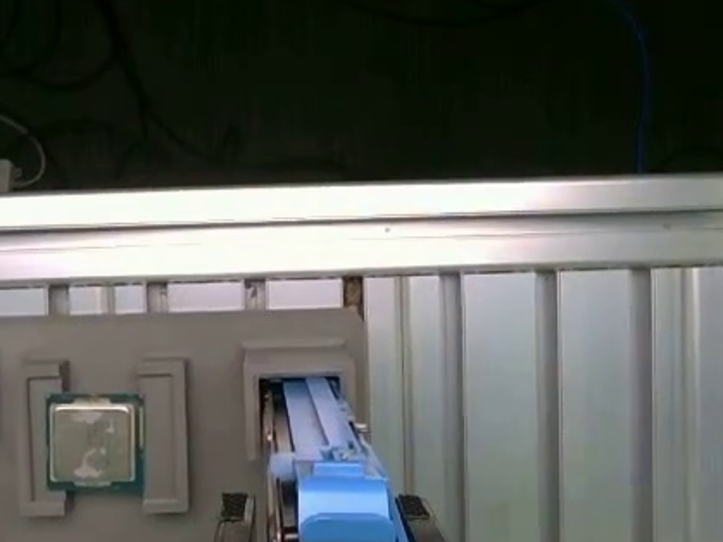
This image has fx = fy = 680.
(1) Would the square silver processor chip go between two walls 17 millimetres apart? Yes or no?
Solution: No
